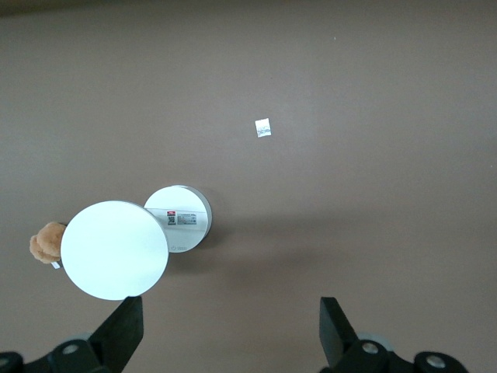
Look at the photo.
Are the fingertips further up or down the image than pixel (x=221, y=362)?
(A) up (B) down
A
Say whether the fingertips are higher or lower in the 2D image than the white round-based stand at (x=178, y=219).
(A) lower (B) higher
A
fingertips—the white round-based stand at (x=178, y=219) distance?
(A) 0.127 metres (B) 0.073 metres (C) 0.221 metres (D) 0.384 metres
D
